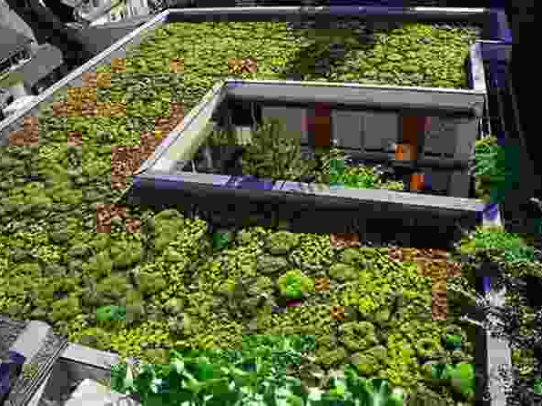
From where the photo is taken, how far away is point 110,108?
59.5 ft

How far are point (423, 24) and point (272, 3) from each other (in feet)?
37.6

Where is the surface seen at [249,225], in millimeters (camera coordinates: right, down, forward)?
(-509, 518, 12991)

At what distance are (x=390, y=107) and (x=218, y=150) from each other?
17.4ft

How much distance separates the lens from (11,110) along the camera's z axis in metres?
39.7

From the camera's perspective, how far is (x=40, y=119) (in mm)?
18097

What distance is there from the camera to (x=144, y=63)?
68.5ft

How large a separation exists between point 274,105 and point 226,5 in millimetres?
21238

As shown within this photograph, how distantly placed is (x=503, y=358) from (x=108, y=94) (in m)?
14.9

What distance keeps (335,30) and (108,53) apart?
28.8 ft

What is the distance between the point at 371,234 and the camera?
12372 mm

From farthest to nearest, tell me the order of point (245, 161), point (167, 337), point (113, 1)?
point (113, 1), point (245, 161), point (167, 337)

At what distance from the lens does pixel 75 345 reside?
1052cm

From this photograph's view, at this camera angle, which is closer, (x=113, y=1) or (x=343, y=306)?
(x=343, y=306)

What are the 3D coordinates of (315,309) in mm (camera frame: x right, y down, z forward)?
(871, 2073, 10963)

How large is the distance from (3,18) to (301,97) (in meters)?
43.6

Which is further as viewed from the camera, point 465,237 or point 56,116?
point 56,116

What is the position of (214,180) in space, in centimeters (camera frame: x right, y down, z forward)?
(-138, -55, 1365)

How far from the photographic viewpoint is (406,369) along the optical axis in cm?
976

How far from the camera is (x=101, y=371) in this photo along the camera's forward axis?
33.2 feet

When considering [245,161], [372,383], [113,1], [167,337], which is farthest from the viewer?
[113,1]

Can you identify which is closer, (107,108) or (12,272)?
(12,272)

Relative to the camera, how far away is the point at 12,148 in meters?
16.9
